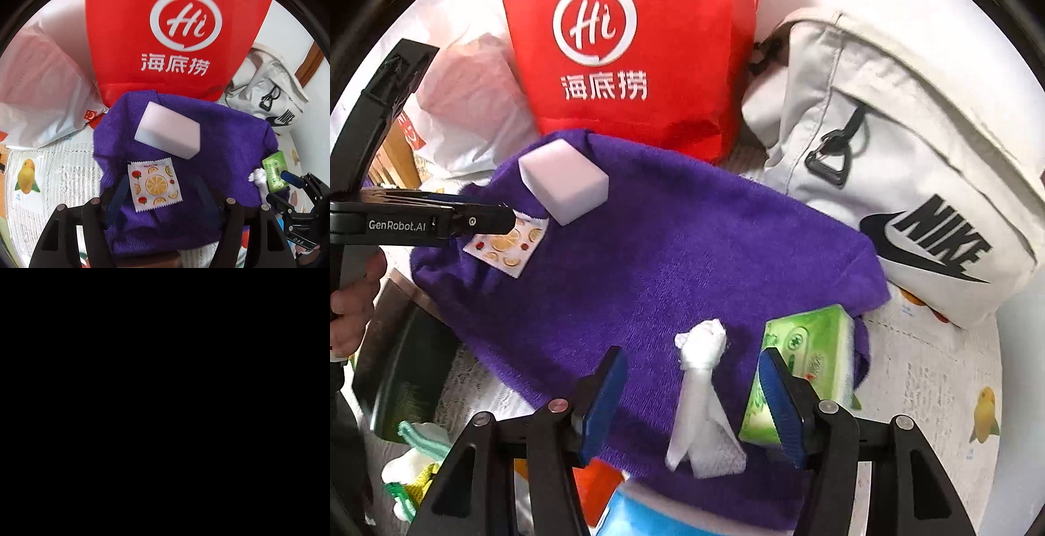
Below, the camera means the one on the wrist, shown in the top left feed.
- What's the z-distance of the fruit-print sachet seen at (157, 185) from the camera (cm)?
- 15.2 centimetres.
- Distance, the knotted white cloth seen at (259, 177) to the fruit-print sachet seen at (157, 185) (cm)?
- 17.8 centimetres.
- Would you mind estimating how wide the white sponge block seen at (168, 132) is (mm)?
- 55 millimetres.
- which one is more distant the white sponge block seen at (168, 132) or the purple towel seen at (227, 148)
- The purple towel.
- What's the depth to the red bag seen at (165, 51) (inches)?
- 5.0 inches.
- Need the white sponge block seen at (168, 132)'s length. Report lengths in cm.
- 8.2 centimetres.
